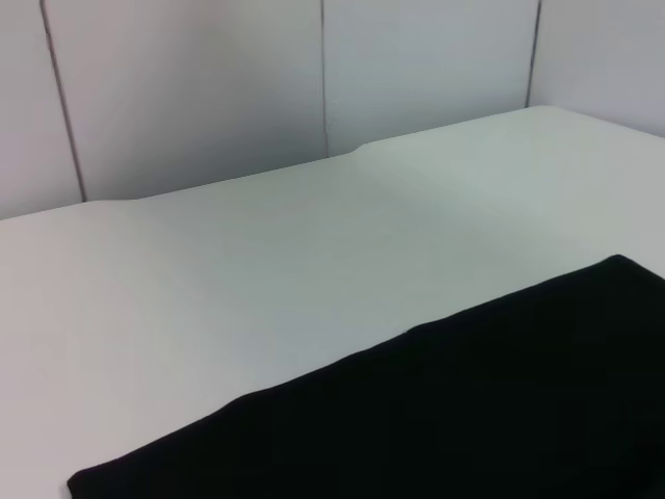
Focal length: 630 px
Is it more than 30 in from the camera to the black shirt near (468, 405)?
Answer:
No.
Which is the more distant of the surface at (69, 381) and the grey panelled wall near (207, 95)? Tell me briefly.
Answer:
Looks like the grey panelled wall near (207, 95).
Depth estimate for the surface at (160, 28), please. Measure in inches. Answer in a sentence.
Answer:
It's about 28 in away.
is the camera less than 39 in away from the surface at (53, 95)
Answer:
Yes.
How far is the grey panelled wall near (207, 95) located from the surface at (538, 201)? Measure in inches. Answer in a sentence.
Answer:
The distance is about 16 in.
